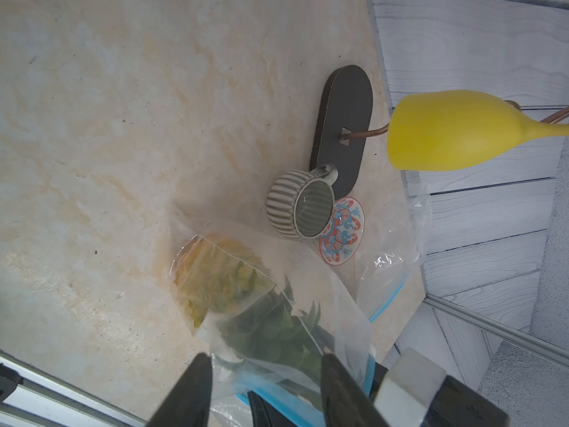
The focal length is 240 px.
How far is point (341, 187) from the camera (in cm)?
46.6
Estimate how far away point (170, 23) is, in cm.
27.4
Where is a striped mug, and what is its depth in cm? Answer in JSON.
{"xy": [290, 196], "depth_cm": 33.9}
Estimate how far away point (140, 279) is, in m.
0.319
